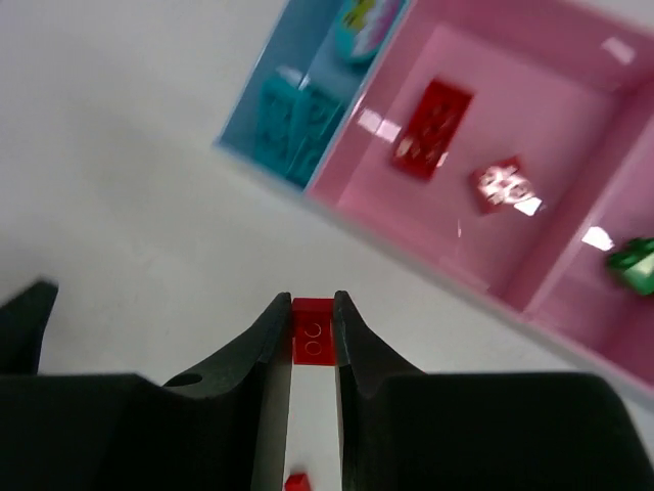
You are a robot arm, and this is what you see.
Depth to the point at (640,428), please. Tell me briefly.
About 10.8 inches from the camera.
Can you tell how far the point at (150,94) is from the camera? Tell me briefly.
Looks like 14.2 inches.
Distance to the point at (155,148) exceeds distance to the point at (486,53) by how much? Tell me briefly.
The point at (155,148) is 2.9 inches farther back.
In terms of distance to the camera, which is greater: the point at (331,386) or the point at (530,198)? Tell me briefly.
The point at (331,386), I'd say.
